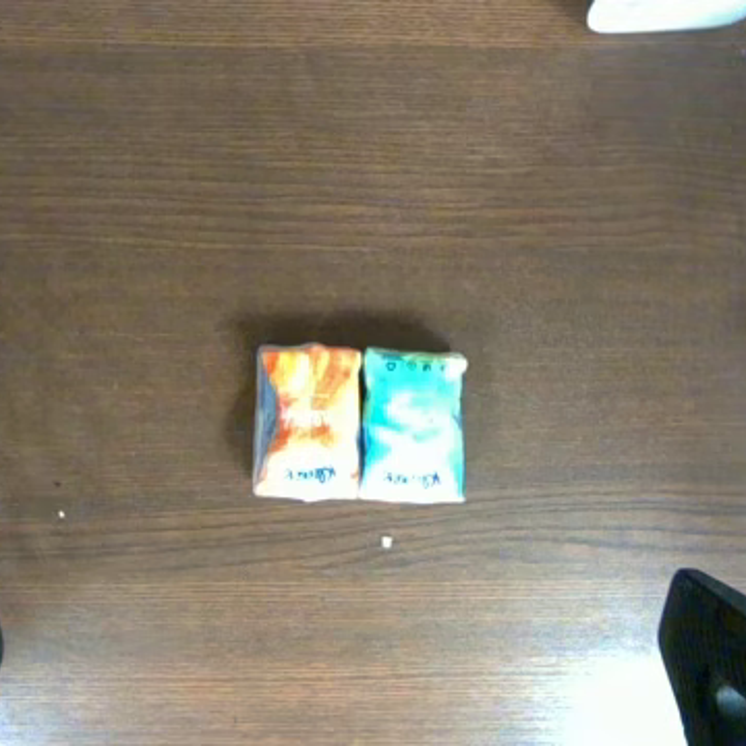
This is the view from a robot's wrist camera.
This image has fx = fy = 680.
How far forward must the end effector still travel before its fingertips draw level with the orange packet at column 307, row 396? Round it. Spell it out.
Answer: twenty-two centimetres
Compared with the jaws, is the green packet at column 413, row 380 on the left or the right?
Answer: right
